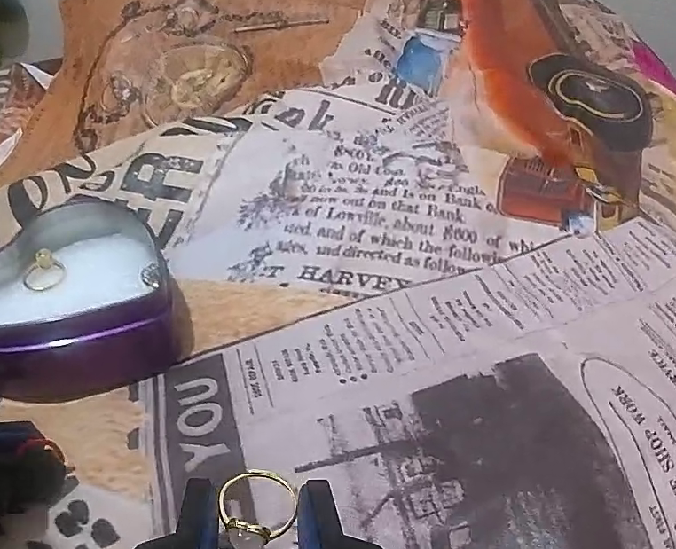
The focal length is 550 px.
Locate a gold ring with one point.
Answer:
(256, 514)

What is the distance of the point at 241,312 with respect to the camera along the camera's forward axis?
221 mm

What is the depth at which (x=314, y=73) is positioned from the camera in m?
0.450

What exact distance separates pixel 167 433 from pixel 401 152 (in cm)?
19.9

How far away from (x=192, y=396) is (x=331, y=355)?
0.053 meters

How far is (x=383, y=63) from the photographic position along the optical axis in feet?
1.642

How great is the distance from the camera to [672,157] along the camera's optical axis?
47.8 cm

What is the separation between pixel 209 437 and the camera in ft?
0.553

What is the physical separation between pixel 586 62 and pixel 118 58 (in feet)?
1.718

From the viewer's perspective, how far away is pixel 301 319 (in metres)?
0.218

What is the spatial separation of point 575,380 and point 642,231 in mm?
124

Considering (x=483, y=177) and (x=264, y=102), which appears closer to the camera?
(x=483, y=177)

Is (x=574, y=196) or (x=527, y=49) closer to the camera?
(x=574, y=196)

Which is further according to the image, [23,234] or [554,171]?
[554,171]

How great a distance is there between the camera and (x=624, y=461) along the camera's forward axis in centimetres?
15.2

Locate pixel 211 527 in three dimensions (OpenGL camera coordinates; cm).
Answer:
(-2.3, -4.7, -9.3)

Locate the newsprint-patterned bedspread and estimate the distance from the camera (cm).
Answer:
(531, 328), 20.4 cm

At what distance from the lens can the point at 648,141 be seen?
19.22 inches

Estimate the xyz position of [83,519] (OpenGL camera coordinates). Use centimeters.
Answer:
(-7.8, -7.5, -14.5)
